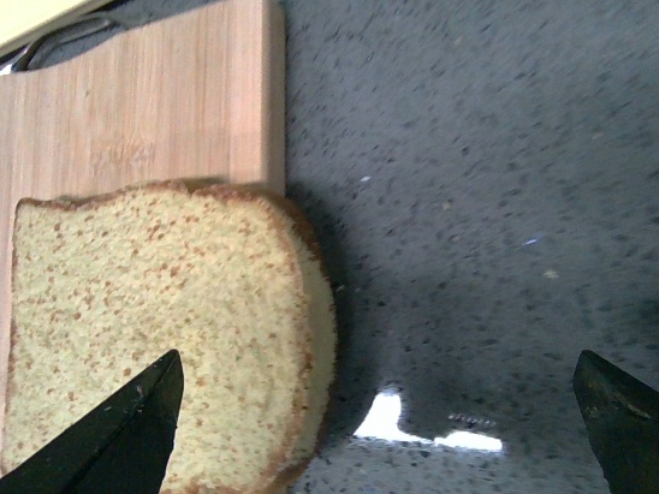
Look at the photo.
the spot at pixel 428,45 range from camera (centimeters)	16.9
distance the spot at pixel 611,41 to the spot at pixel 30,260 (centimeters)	22.9
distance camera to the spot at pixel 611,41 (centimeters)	14.5
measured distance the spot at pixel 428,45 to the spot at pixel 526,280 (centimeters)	8.8
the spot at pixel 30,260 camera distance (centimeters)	20.0
